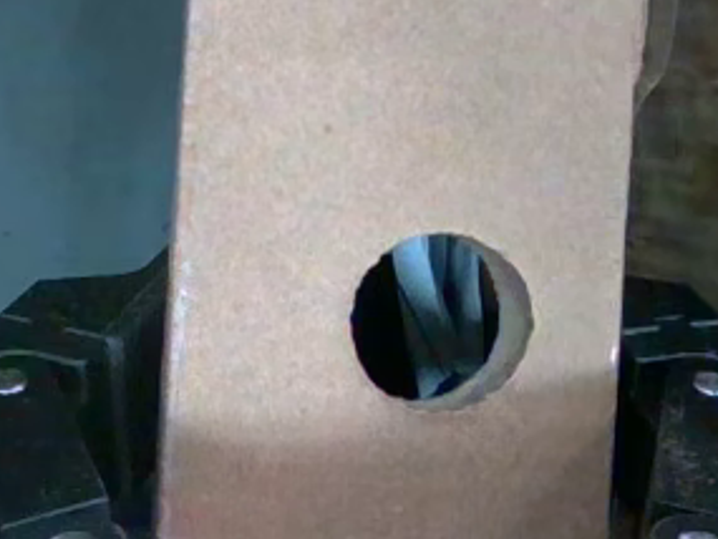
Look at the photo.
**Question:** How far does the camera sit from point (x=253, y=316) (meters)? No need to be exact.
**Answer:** about 0.12m

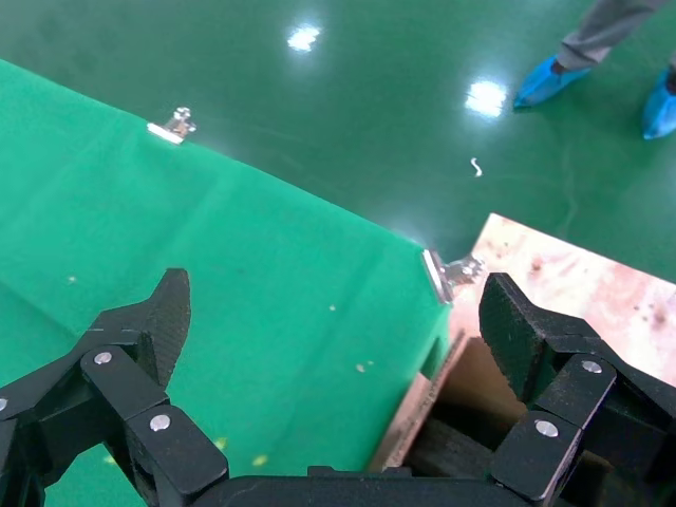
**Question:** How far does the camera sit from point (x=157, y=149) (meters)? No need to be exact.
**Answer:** about 0.68m

